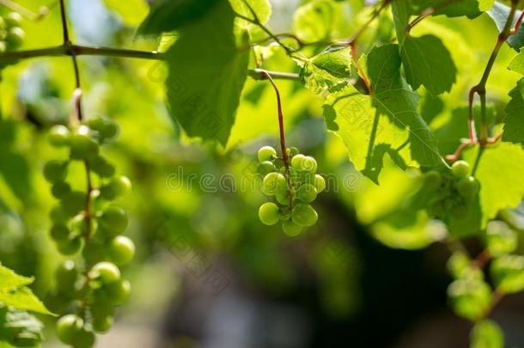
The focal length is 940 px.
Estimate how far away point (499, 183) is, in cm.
55.8
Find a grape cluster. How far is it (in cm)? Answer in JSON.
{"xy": [289, 190], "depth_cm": 47.7}
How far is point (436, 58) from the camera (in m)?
0.512
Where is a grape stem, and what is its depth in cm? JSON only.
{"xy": [282, 138], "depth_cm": 47.8}
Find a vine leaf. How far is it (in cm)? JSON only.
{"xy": [381, 119], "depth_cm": 49.8}
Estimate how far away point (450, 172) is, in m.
0.519
